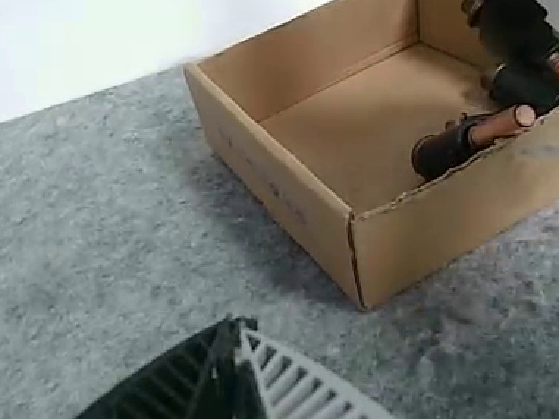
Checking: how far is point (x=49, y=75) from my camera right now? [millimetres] 437 mm.
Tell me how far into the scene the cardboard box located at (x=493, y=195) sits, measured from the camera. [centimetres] 25.2 cm.
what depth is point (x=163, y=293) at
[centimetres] 28.7 cm.
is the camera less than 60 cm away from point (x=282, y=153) Yep.
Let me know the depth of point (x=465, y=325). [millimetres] 240 mm.
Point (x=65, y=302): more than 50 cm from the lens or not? Nope.
